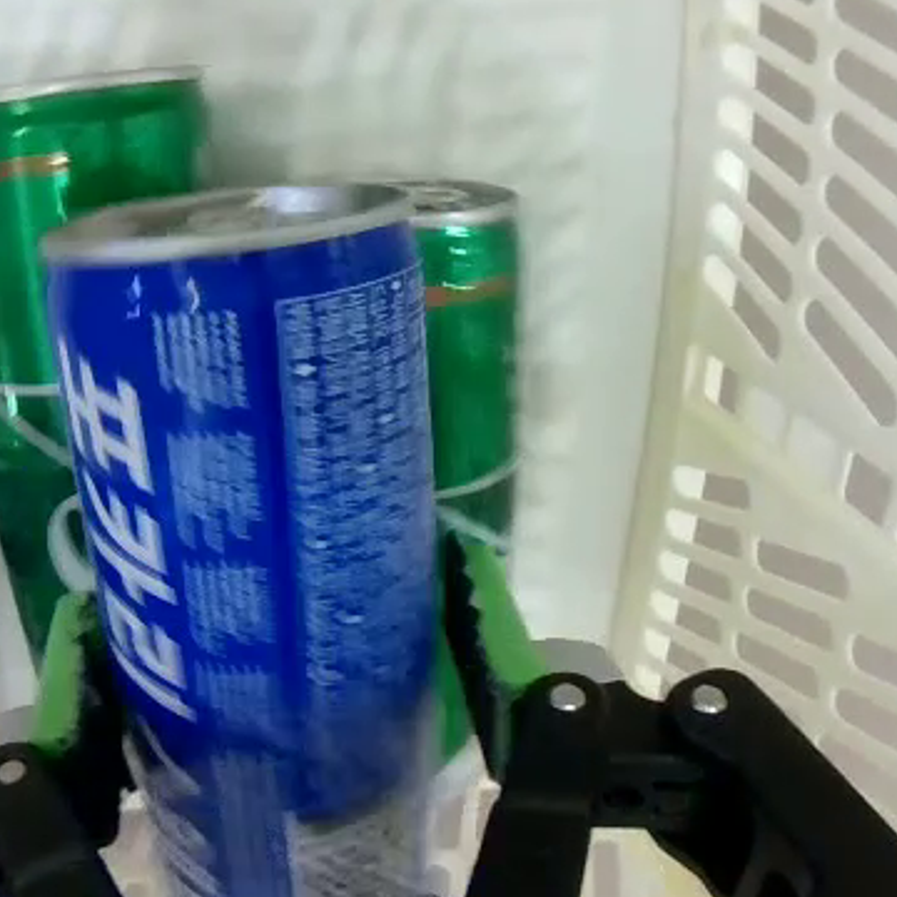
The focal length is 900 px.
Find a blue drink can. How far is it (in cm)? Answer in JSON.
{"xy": [247, 546], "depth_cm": 10.5}
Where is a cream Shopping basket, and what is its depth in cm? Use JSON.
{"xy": [855, 322], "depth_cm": 13.9}
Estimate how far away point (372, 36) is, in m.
0.18
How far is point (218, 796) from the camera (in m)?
0.12
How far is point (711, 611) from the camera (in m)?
0.19
